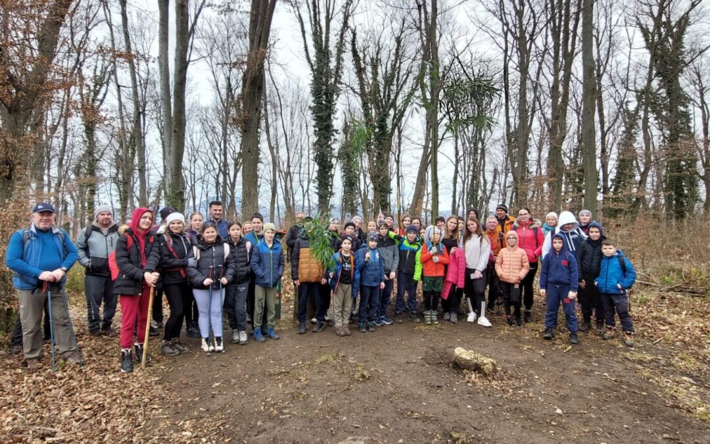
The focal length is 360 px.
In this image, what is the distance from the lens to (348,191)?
720 inches

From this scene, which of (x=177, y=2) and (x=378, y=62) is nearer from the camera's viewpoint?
(x=177, y=2)

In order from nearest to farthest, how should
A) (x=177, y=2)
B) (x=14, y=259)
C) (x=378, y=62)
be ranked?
(x=14, y=259) → (x=177, y=2) → (x=378, y=62)

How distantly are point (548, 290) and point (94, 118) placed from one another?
31.5 feet

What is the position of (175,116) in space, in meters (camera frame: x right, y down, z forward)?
(-4.74, -2.80, 9.42)

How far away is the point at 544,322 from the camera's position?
6473 mm

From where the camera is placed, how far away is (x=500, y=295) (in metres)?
7.39

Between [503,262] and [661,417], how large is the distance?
300 centimetres

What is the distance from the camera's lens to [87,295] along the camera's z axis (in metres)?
5.69

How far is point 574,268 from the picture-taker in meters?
5.56

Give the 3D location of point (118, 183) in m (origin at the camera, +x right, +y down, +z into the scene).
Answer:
(-13.29, -2.14, 19.95)

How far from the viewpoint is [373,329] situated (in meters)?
6.11

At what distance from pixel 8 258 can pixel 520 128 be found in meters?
17.2

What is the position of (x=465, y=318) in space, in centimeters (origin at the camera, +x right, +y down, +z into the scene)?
(209, 181, 672)

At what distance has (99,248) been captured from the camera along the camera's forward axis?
223 inches

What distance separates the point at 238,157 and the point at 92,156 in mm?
10876

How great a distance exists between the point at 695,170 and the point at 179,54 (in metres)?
23.6

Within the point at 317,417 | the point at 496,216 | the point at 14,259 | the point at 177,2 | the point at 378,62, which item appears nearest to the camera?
the point at 317,417

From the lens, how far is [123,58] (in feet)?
26.6

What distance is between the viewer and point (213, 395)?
159 inches

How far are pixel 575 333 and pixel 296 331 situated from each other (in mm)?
4474

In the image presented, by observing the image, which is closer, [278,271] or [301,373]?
[301,373]
